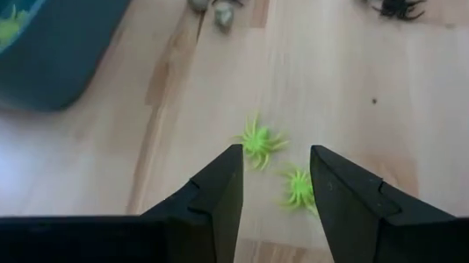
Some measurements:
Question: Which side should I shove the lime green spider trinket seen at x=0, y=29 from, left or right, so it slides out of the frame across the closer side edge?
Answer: Right.

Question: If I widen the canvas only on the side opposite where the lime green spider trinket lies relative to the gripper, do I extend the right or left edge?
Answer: Right.

